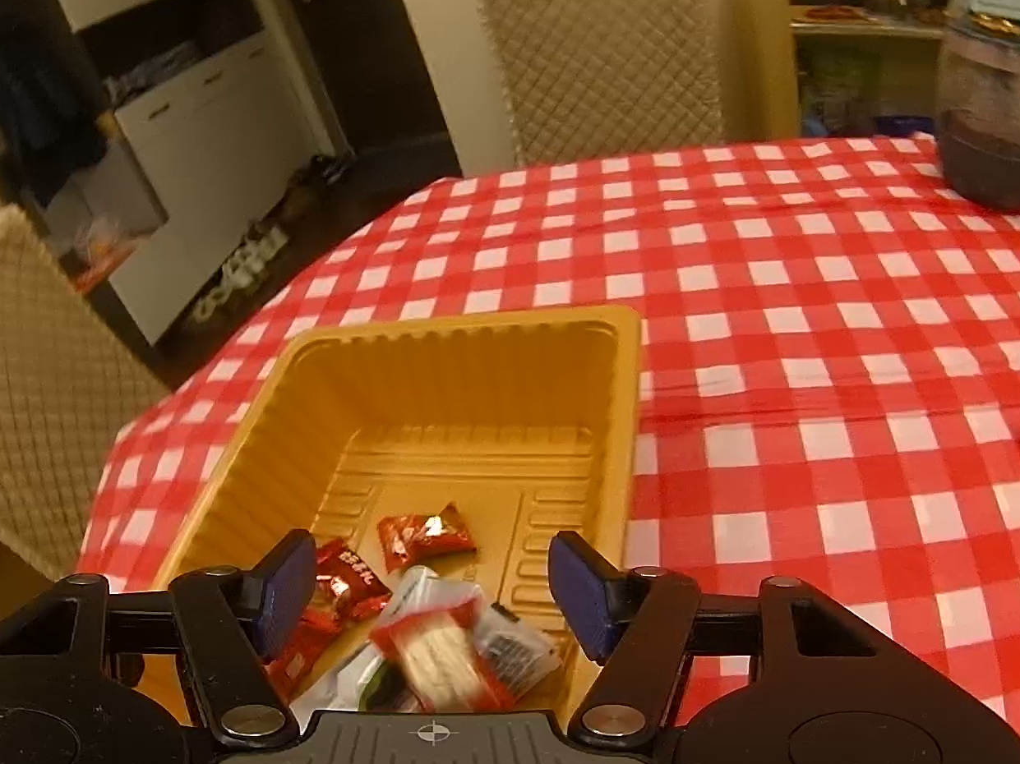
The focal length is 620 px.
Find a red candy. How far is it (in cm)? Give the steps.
Position in the image: (413, 537)
Endpoints: (381, 546), (465, 525)
Apparent size = √((465 - 381)² + (546 - 525)²) = 87 px
Physical size ≈ 4.5 cm
Distance = focal length · physical size / apparent size = 620 · 4.5 / 87 = 32.1 cm
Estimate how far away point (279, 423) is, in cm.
35.5
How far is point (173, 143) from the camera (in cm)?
216.7
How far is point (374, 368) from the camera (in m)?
0.377
